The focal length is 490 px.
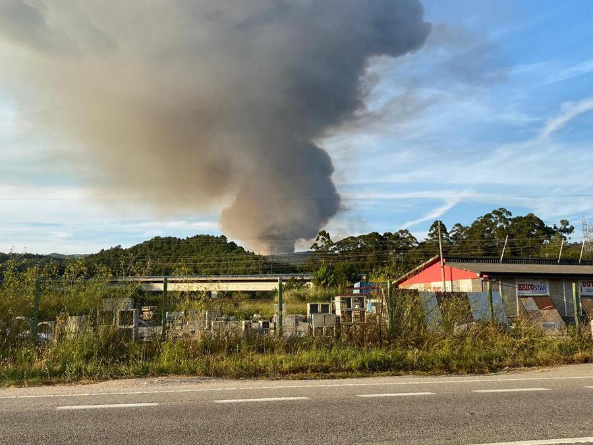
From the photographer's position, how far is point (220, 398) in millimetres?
6946

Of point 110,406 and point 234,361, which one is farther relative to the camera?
point 234,361

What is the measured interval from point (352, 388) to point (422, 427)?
2.54m

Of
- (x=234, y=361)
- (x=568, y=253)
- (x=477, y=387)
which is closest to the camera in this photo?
(x=477, y=387)

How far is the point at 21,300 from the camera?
35.0ft

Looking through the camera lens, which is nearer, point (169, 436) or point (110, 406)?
point (169, 436)

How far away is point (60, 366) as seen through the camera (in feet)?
29.0

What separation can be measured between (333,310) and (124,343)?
12262mm

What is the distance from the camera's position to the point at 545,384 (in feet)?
27.7

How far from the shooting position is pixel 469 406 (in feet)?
21.1

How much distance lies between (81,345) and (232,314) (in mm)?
3766

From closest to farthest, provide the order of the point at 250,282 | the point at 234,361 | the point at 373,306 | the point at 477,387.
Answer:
the point at 477,387 < the point at 234,361 < the point at 373,306 < the point at 250,282

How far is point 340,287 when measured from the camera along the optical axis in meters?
43.2

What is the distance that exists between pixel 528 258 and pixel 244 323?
3650cm

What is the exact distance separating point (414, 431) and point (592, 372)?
665 centimetres

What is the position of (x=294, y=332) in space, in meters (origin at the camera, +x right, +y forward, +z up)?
(-0.04, 11.42, -2.56)

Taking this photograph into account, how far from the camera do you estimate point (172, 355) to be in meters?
9.64

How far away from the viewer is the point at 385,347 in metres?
11.0

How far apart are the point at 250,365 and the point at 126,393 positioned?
2.66m

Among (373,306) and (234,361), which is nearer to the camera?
(234,361)

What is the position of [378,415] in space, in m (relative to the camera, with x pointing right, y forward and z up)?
(0.97, 5.88, -2.30)

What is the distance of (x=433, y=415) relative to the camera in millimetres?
5896

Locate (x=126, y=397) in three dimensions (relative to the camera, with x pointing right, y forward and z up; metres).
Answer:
(-2.42, 6.91, -2.50)
